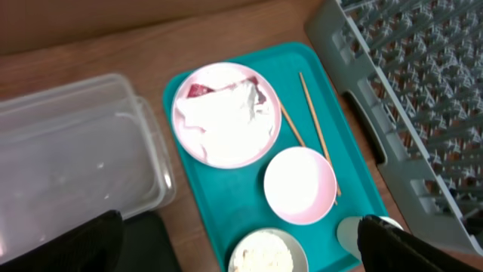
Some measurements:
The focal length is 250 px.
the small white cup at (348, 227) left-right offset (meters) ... 0.174 right
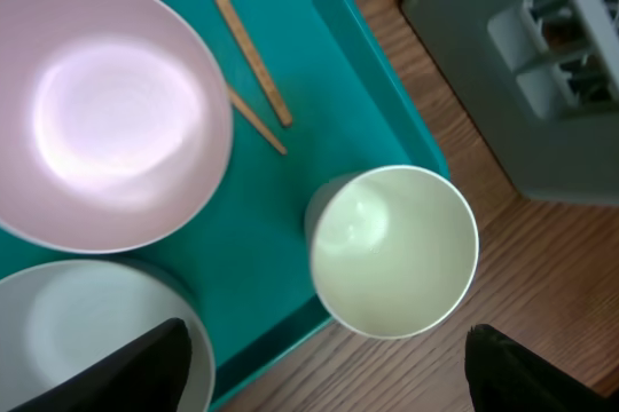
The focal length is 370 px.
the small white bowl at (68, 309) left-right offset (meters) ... 0.148 left
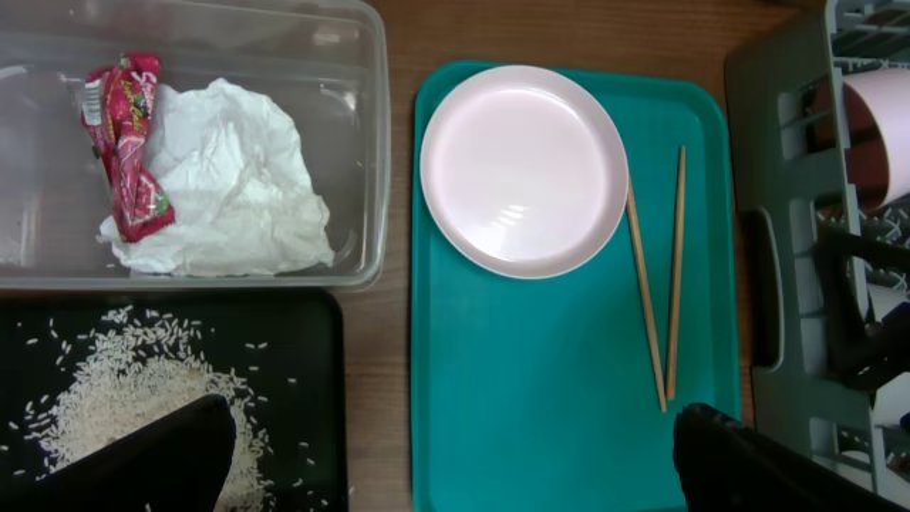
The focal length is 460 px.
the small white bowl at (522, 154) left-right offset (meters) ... 0.059 right
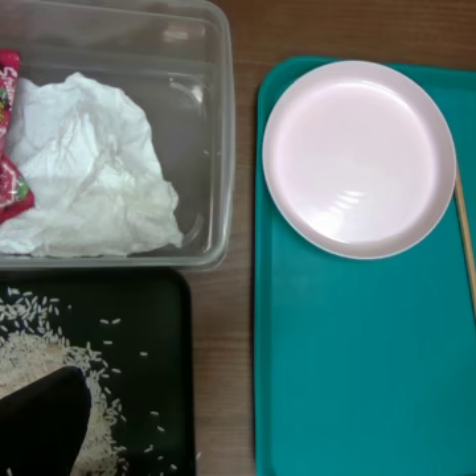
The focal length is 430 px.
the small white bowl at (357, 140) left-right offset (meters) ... 0.059 right
